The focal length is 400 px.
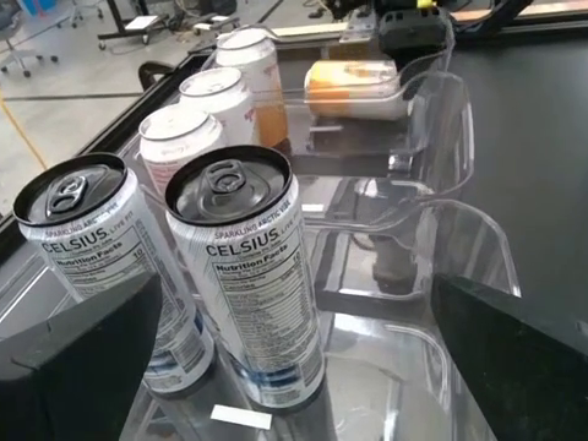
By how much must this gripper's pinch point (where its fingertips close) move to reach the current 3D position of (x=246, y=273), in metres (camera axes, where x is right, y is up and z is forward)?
(-0.021, -0.001, 0.049)

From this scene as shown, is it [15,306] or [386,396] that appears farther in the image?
[15,306]

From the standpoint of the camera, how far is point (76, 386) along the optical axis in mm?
64

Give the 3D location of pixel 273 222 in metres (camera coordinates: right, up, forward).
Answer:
(-0.008, -0.001, 0.150)

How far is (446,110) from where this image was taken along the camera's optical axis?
0.354 m

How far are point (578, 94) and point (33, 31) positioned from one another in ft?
20.134

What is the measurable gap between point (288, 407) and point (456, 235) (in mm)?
192

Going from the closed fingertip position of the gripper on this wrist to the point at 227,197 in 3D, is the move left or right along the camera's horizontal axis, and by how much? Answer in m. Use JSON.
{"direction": "left", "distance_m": 0.028}

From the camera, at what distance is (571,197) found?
1.144 ft

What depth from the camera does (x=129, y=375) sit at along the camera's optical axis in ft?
0.274

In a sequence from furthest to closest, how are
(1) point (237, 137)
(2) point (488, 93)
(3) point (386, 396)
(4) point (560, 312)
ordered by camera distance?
1. (2) point (488, 93)
2. (1) point (237, 137)
3. (4) point (560, 312)
4. (3) point (386, 396)

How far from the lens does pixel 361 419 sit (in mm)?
232

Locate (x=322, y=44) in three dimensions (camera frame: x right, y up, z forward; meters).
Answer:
(0.048, 0.301, 0.685)

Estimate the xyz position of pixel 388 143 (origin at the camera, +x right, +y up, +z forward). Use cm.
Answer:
(10.3, 8.4, 44.5)

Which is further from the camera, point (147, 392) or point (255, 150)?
point (147, 392)

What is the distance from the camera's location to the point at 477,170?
15.54 inches

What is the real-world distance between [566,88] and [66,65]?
4.607 metres

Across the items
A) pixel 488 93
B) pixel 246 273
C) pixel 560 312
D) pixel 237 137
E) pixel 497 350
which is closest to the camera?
pixel 497 350

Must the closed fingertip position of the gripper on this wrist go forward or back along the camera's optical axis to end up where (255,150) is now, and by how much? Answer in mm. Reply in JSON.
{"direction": "forward", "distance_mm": 68}

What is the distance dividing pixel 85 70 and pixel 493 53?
4082 millimetres

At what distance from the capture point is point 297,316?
7.50 inches

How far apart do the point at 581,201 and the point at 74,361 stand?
0.393 meters

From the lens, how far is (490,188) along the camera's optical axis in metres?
0.372

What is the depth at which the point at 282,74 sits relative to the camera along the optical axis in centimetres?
63.4

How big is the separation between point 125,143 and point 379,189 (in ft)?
1.229

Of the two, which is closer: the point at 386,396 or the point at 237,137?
the point at 386,396

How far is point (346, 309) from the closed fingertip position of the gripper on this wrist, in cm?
18.8
